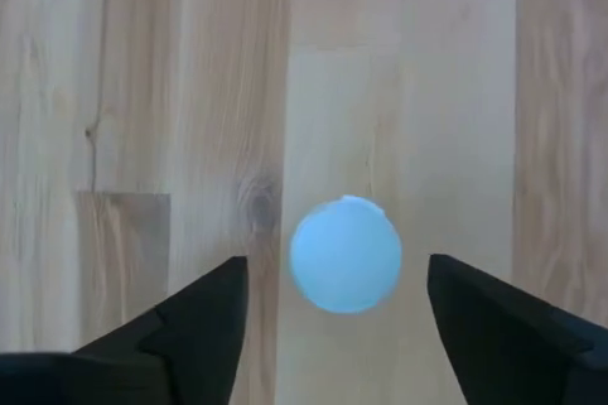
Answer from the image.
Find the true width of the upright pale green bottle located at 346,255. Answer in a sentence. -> The upright pale green bottle located at 346,255 is roughly 3 centimetres across.
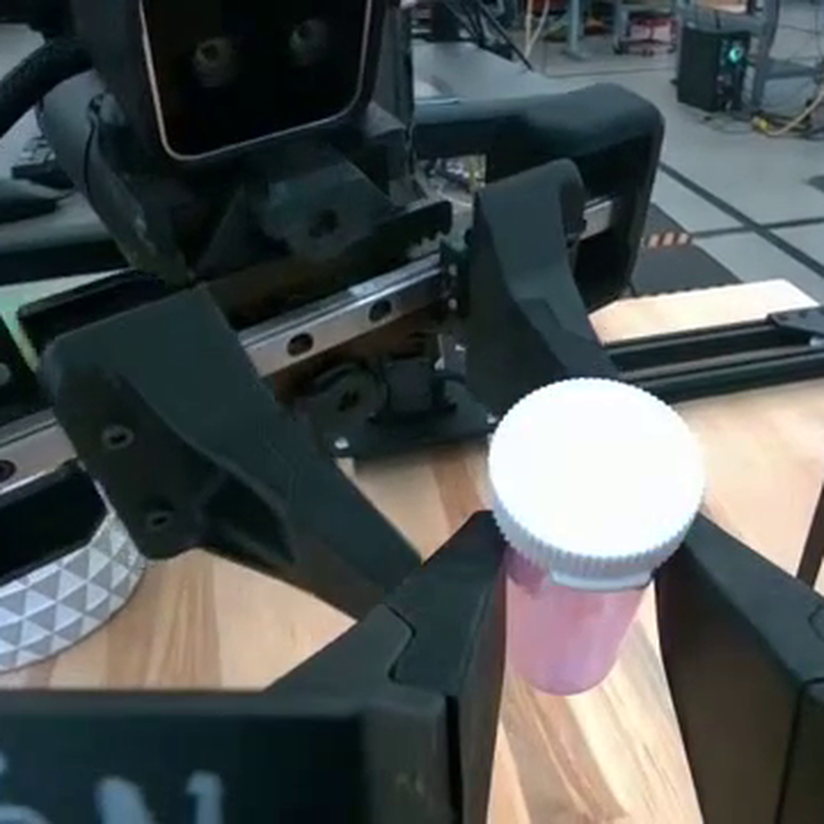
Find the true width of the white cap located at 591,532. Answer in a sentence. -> The white cap located at 591,532 is roughly 3 centimetres across.
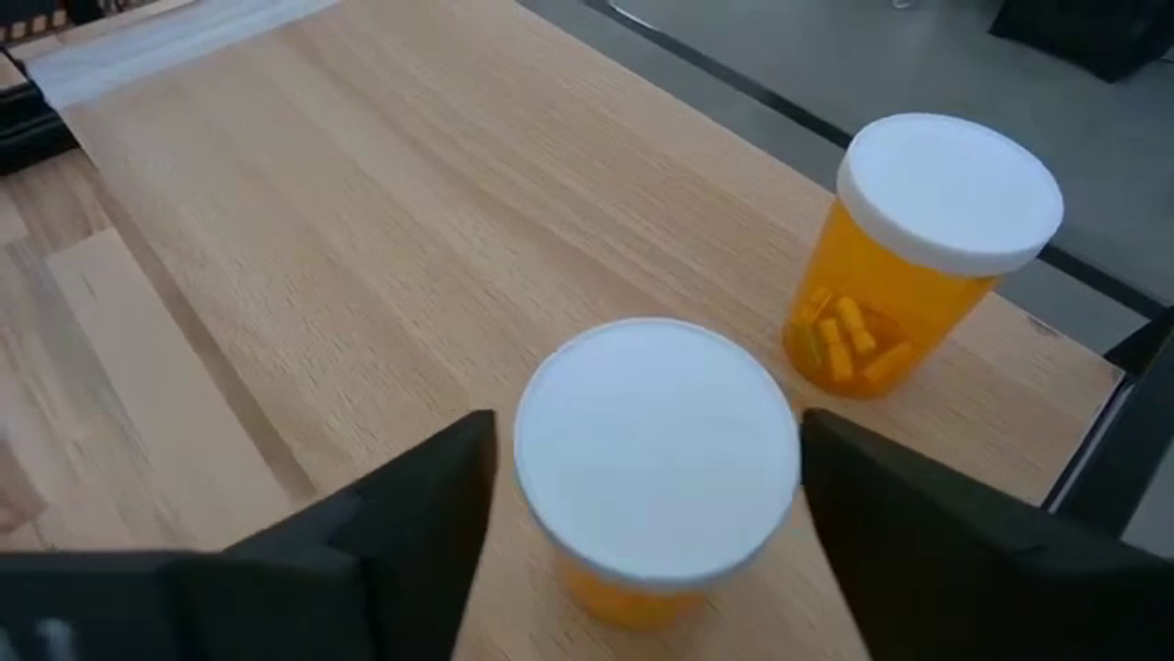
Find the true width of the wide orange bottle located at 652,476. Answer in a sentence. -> The wide orange bottle located at 652,476 is roughly 4 centimetres across.
